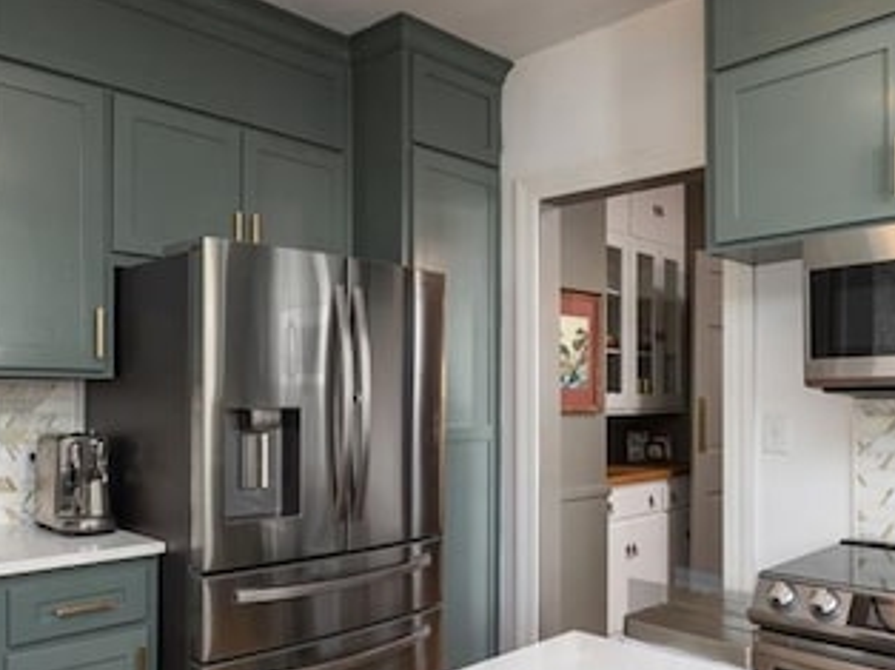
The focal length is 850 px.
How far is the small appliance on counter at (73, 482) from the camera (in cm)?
252.3
